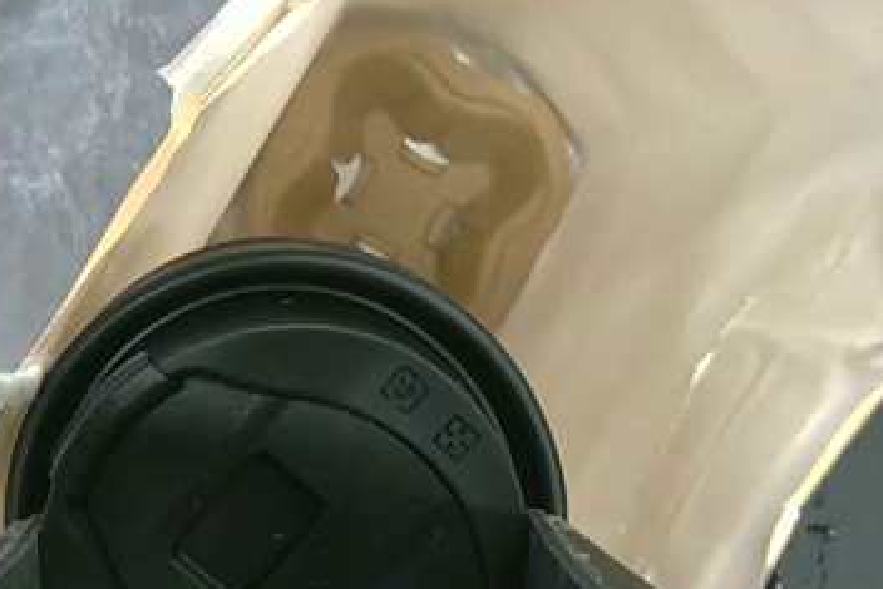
Query: How far are the tips of the gripper jaws from the round black lid seen at (284, 457)? Give it in millimeters. Digits only.
Result: 16
